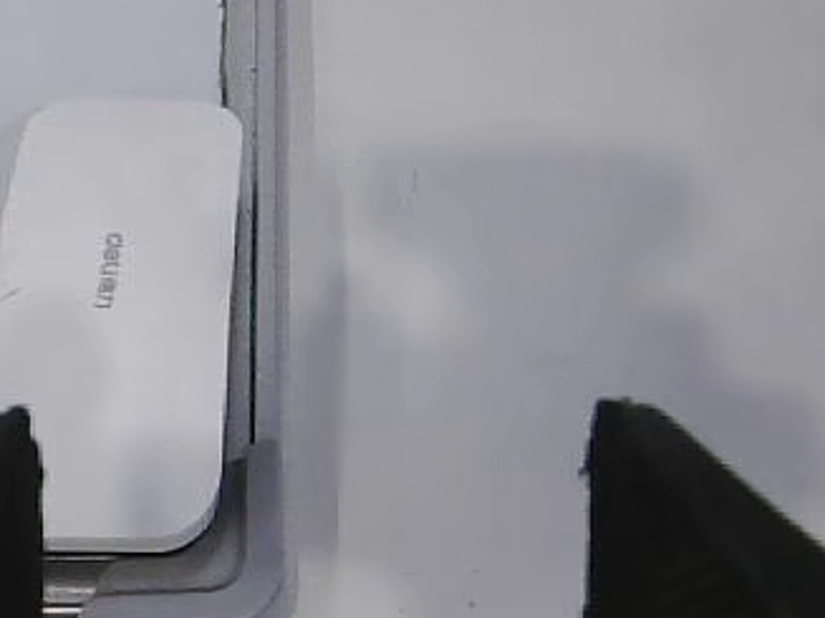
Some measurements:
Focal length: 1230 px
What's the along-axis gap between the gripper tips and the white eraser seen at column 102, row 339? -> Moving straight along its axis, the tool tip reaches the level of the white eraser seen at column 102, row 339 after 0.163 m.
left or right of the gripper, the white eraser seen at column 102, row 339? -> The white eraser seen at column 102, row 339 is positioned to the gripper's left.
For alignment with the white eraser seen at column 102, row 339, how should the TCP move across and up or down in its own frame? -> The sideways and vertical offset from the gripper's axis to the white eraser seen at column 102, row 339 is 0.048 m left and 0.076 m down.
